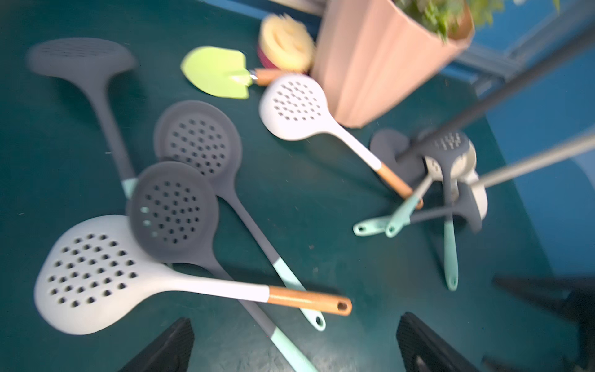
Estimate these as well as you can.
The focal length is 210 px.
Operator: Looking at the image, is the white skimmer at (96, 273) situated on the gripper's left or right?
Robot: Left
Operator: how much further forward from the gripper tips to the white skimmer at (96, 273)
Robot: About 0.077 m
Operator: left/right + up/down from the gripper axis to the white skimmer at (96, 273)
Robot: 0.177 m to the left, 0.049 m down
